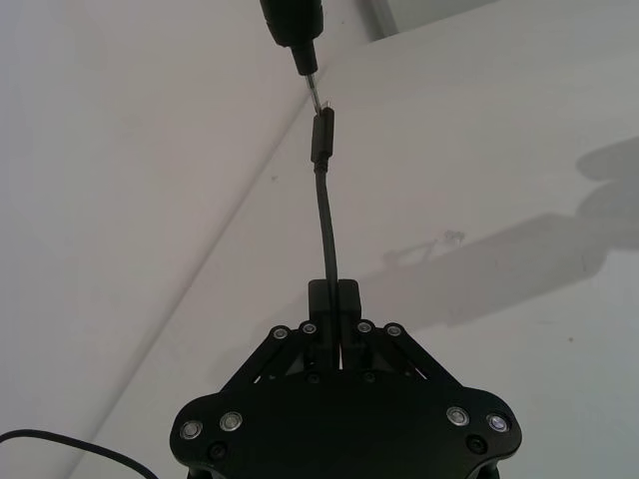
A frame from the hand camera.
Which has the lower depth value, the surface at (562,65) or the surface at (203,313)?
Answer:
surface at (203,313)
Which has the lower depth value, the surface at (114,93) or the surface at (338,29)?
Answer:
surface at (114,93)
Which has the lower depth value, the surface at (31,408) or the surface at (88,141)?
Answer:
surface at (31,408)
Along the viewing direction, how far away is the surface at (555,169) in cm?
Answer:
38.2
